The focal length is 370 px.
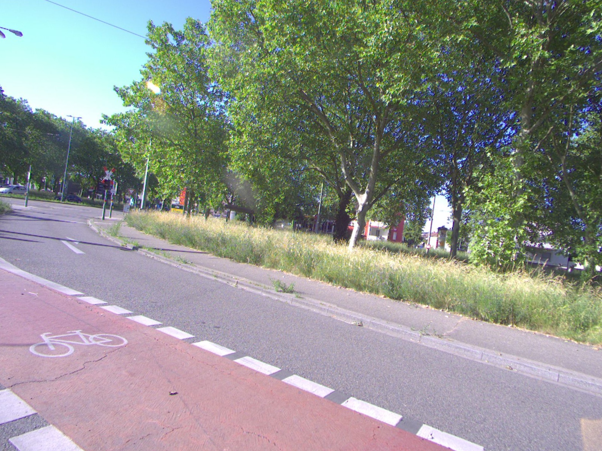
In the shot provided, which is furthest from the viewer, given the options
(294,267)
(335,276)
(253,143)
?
(253,143)

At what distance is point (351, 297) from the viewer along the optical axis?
350 inches

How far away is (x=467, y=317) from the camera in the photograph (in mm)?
7827

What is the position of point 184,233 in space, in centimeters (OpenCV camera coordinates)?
(-484, 34, 1592)

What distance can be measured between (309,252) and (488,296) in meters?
5.92

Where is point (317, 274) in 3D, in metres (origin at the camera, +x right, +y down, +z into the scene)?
(0.51, 1.42, 11.02)

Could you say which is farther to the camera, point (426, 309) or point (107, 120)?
point (107, 120)

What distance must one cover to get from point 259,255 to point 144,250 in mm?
4294

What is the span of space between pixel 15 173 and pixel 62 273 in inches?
3074

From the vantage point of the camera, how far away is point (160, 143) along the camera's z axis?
25033 mm

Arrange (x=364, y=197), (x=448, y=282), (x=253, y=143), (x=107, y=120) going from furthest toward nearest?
(x=107, y=120), (x=364, y=197), (x=253, y=143), (x=448, y=282)

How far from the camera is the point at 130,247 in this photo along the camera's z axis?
15.1 m

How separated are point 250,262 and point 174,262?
2.43 metres

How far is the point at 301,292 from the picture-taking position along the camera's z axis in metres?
8.74

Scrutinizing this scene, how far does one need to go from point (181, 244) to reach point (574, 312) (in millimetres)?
14660

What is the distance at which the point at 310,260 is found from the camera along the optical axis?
39.6 feet

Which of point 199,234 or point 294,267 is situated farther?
point 199,234

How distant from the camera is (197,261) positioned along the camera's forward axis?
1261cm

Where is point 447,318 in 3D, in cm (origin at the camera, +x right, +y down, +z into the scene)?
(309, 188, 758)

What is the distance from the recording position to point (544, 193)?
23.8m

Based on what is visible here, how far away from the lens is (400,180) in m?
30.5

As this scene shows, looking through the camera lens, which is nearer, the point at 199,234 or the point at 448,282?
the point at 448,282

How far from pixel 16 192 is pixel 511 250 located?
62.1m
